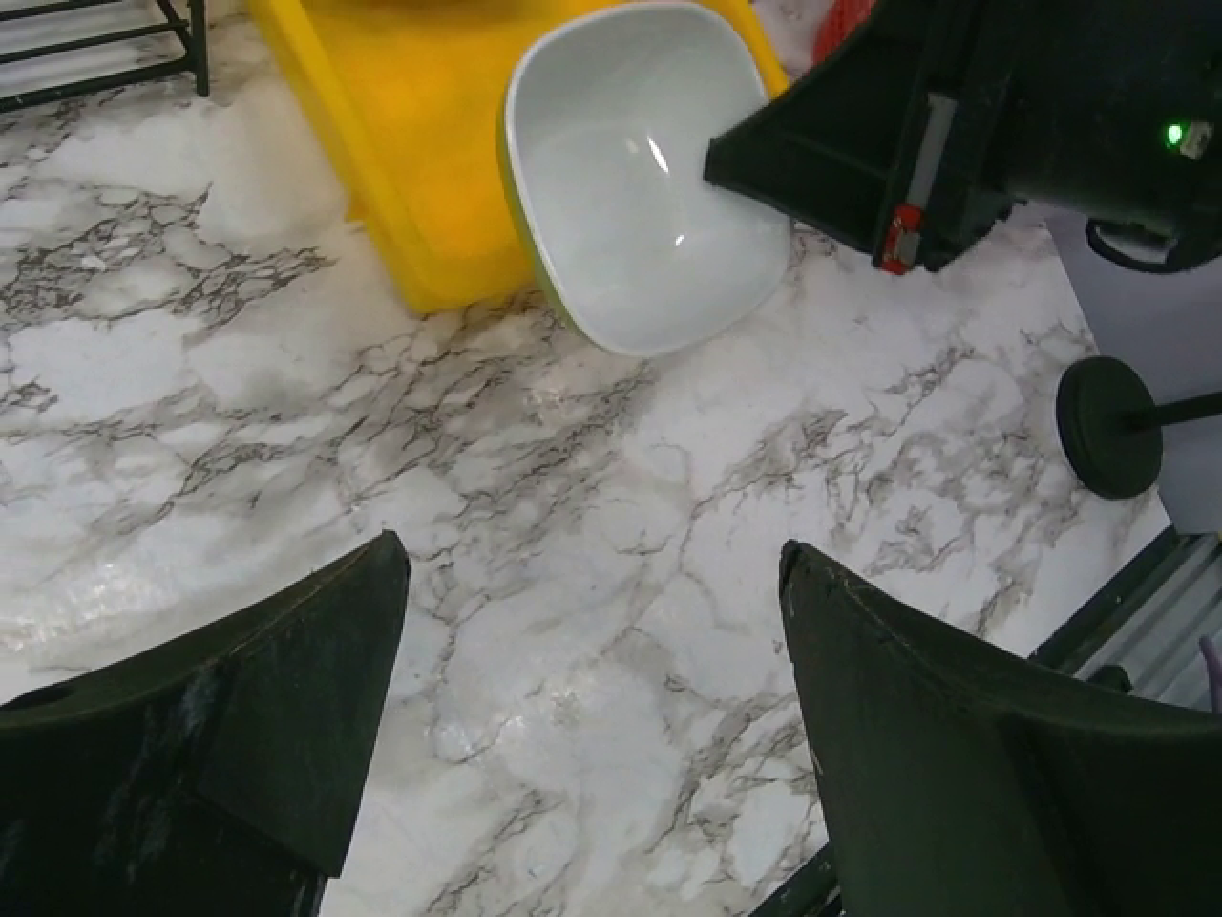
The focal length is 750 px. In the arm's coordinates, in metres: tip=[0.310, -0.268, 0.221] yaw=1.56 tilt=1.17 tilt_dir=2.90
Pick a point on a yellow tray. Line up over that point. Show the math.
Yellow tray: at (401, 81)
Spot straight below the gripper: (388, 610)
Gap right in the picture ≈ -0.014 m
Gap up in the picture ≈ 0.256 m
Picture right, in the arm's axes = (cos(yaw), sin(yaw)) = (cos(1.56), sin(1.56)) = (0.011, 1.000)
Picture up, in the arm's axes = (-sin(yaw), cos(yaw)) = (-1.000, 0.011)
Move = gap right × picture right + gap up × picture up = -0.014 × (0.011, 1.000) + 0.256 × (-1.000, 0.011) = (-0.256, -0.011) m
Goal = tip + move = (0.310, -0.268) + (-0.256, -0.011) = (0.054, -0.279) m
Distance to move = √((-0.256)² + (-0.011)²) = 0.256 m
Lined up to begin with (within 0.02 m)? 0.256 ≥ 0.02, so no
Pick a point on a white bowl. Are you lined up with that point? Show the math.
White bowl: at (655, 258)
Spot straight below the gripper: (388, 610)
Gap right in the picture ≈ 0.067 m
Gap up in the picture ≈ 0.125 m
Picture right, in the arm's axes = (cos(yaw), sin(yaw)) = (cos(1.56), sin(1.56)) = (0.011, 1.000)
Picture up, in the arm's axes = (-sin(yaw), cos(yaw)) = (-1.000, 0.011)
Move = gap right × picture right + gap up × picture up = 0.067 × (0.011, 1.000) + 0.125 × (-1.000, 0.011) = (-0.124, 0.068) m
Goal = tip + move = (0.310, -0.268) + (-0.124, 0.068) = (0.186, -0.200) m
Distance to move = √((-0.124)² + 0.068²) = 0.141 m
Lined up (within 0.02 m)? 0.141 ≥ 0.02, so no
